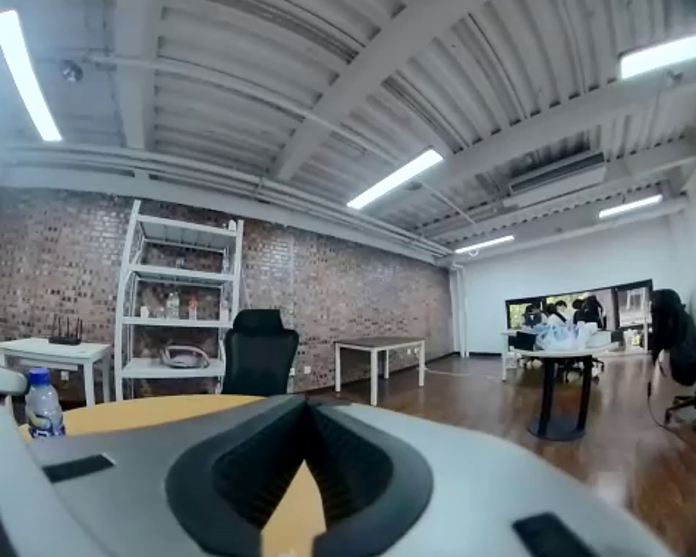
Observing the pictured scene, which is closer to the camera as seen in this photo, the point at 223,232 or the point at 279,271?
the point at 223,232

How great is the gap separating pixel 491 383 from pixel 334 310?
267.3 cm

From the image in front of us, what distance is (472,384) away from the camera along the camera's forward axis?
3.061 metres

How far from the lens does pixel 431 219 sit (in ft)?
14.445

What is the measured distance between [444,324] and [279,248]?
4.544m

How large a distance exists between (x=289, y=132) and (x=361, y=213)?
1555 mm

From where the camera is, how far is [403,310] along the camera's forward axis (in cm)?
442.5

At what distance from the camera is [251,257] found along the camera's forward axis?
8.562 ft

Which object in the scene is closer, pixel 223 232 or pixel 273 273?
pixel 223 232

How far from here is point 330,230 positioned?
3505mm

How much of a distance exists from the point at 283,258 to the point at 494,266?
4.950 m

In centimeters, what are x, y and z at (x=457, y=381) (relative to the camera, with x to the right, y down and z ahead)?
(178.3, 159.5, 324.6)

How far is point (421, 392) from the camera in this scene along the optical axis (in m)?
2.882

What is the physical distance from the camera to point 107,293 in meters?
1.455

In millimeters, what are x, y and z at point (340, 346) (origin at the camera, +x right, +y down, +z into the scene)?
(-92, 1012, 3220)

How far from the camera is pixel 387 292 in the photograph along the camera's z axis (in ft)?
13.734

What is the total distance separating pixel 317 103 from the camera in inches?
69.47

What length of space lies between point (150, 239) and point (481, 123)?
374.8cm

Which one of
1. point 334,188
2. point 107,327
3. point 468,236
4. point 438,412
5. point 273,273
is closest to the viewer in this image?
point 107,327

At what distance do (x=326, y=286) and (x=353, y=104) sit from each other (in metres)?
2.330

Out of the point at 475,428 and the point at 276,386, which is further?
the point at 475,428

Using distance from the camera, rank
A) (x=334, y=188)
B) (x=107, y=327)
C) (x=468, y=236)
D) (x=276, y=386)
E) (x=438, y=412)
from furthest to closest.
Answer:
(x=468, y=236), (x=334, y=188), (x=438, y=412), (x=107, y=327), (x=276, y=386)

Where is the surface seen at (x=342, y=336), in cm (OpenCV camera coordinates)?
(-7.5, 87.4, 330.0)
